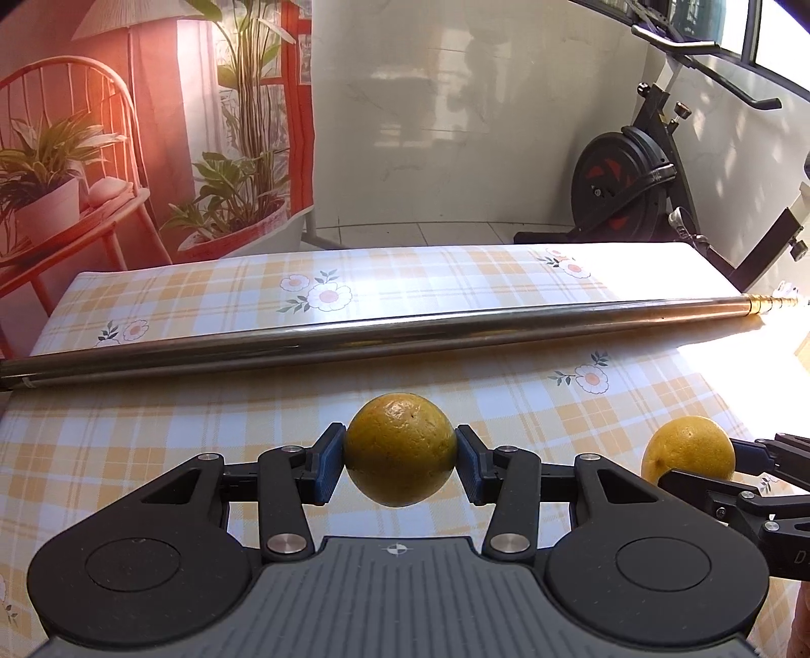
3D dist the checked tablecloth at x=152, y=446 to the long metal pole at x=405, y=332 - 19.2 cm.
the dull yellow-orange round fruit span across - 4.1 cm.
real distance the exercise bike at x=638, y=177 to the lemon at x=689, y=448 - 112.6 cm.
camera range to the dull yellow-orange round fruit - 12.2 cm.
depth reading for the checked tablecloth - 20.5 cm.
